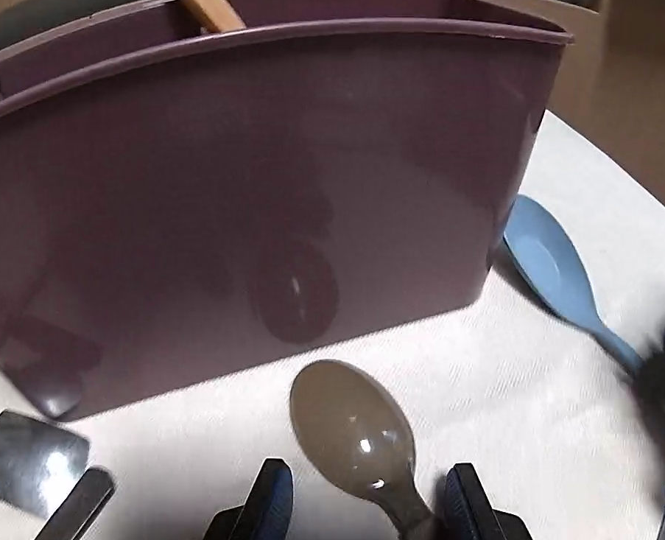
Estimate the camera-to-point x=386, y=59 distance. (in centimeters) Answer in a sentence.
The depth is 9.3 cm.
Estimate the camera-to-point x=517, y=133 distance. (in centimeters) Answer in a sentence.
The depth is 11.8 cm.
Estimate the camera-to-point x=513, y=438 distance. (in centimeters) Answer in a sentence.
The depth is 12.5 cm.
